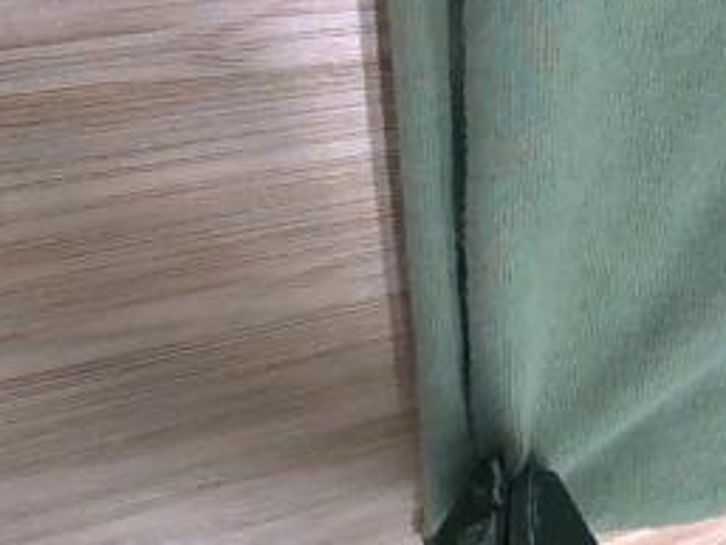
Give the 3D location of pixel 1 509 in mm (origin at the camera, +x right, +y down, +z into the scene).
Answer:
(-39, 26, 126)

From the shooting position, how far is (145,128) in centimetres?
11.4

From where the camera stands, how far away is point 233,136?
0.118 m

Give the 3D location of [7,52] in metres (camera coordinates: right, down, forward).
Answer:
(-0.031, -0.020, 0.107)

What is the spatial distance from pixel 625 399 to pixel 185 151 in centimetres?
7.0

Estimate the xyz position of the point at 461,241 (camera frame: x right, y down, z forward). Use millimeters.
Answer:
(12, -4, 133)

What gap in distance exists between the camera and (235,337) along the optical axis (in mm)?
127

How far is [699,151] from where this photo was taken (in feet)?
0.454

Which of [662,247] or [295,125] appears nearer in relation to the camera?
[295,125]

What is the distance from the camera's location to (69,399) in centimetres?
12.4

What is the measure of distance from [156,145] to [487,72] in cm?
3.6

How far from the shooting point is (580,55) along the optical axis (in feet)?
0.415

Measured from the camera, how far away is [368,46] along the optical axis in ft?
0.388

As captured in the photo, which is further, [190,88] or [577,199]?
[577,199]

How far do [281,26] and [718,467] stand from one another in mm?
98

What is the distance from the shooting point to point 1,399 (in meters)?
0.121

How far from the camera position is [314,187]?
12.3 centimetres

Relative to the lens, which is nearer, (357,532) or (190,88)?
(190,88)

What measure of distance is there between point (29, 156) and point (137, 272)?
0.052 ft

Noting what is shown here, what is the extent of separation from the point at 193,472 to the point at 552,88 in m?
0.061

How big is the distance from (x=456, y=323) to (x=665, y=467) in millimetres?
48
